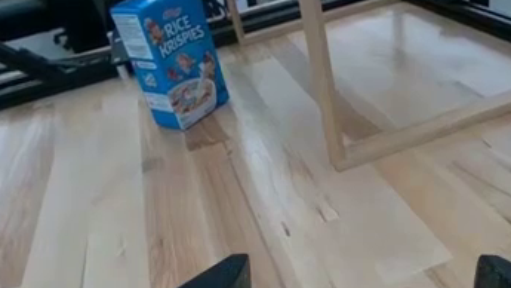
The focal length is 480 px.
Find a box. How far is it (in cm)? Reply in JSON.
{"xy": [162, 27], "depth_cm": 43.9}
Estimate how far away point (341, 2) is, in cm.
74.1
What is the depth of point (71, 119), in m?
0.573
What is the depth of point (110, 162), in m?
0.461
